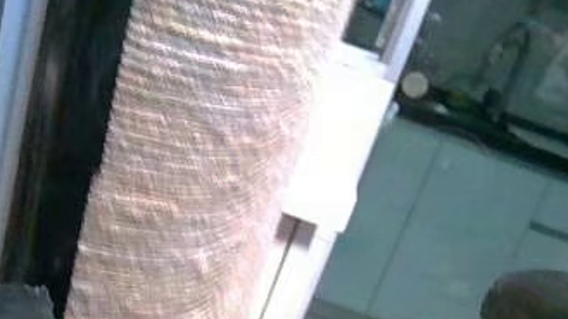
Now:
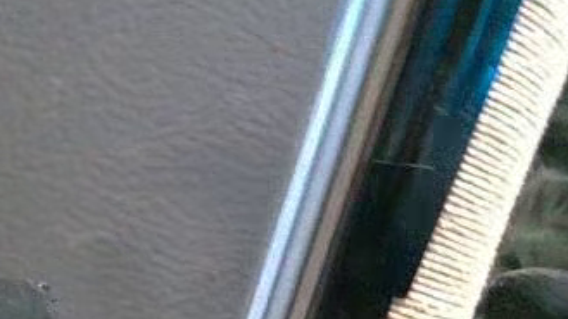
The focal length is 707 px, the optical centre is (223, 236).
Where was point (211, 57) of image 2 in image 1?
out of view
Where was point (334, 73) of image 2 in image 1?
out of view
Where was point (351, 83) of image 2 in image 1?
out of view
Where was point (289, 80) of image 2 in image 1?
out of view
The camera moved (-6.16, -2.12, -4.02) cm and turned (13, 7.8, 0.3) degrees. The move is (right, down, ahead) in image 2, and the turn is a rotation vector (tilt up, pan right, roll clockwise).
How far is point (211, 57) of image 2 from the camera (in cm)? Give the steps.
Match in image 1: out of view, so can't triangulate
Depth ~ 12.4 cm
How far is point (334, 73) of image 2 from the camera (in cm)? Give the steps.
Match in image 1: out of view, so can't triangulate
Depth ~ 12.5 cm
